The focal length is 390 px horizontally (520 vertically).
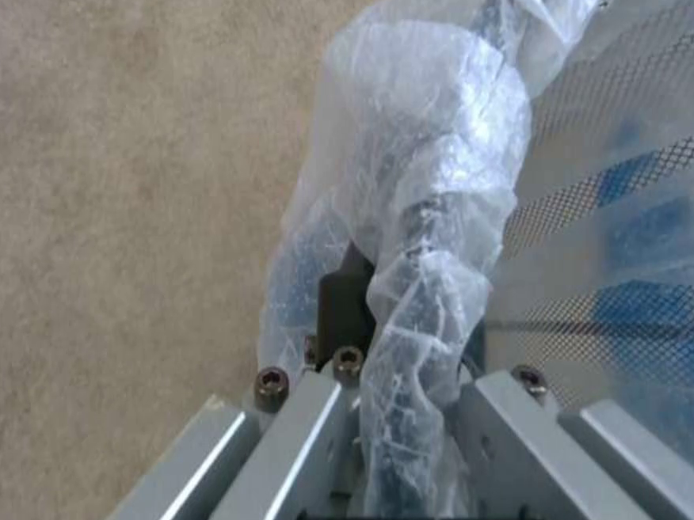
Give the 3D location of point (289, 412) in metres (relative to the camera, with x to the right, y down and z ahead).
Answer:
(-0.013, 0.025, 0.083)

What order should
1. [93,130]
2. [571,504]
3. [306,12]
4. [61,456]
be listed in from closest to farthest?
[571,504]
[61,456]
[93,130]
[306,12]

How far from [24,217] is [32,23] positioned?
0.505 feet

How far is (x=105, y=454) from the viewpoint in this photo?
351mm

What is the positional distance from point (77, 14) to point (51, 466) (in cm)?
34.1

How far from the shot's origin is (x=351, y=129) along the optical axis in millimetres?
135

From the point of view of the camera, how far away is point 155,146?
1.301 ft

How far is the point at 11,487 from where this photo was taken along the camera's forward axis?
330 mm

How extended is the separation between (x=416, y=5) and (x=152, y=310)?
13.39 inches

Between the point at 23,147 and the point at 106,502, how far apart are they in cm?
27.0

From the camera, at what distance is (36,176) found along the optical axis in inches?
14.36

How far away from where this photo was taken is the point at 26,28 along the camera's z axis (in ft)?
1.252

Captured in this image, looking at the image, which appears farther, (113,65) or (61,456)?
(113,65)

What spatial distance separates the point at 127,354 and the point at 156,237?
0.090 meters

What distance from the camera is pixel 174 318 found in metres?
0.380

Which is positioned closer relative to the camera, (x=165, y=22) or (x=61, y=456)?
(x=61, y=456)

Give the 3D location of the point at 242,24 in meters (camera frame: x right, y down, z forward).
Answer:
(-0.122, -0.204, 0.447)

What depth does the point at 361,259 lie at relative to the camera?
0.436ft

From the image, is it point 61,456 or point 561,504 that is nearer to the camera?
point 561,504

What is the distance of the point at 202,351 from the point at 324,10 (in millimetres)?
338

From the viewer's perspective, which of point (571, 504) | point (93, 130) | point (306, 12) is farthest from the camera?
point (306, 12)

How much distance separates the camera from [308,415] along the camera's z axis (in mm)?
83

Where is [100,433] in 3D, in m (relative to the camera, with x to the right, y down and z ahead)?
(-0.233, 0.123, 0.352)
